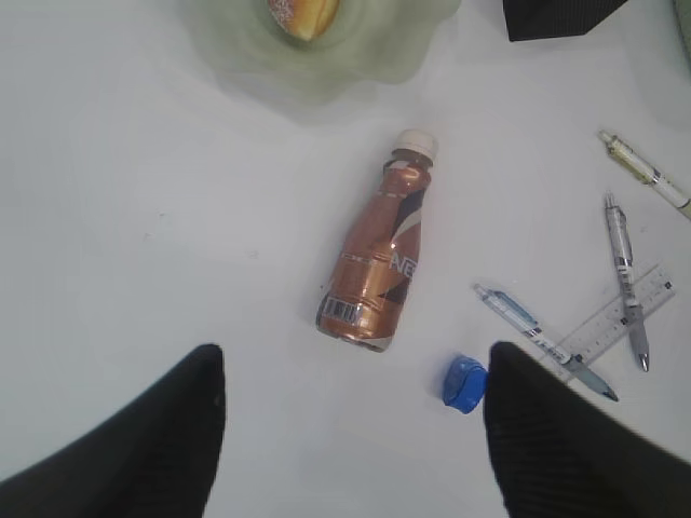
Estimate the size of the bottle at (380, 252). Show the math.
Actual span ≈ 16.2 cm
Opposite edges: (349, 341), (424, 133)
Span in pixels = sqrt((424 - 349)^2 + (341 - 133)^2) = 221 px
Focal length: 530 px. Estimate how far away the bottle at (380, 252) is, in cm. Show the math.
Distance from the camera = focal length * actual span / span in pixels = 530 * 16.2 / 221 = 38.9 cm
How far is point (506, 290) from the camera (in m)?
0.43
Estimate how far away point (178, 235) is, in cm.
40.4
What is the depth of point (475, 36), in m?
0.45
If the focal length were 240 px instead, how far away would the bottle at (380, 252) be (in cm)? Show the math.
Distance from the camera = focal length * actual span / span in pixels = 240 * 16.2 / 221 = 17.6 cm
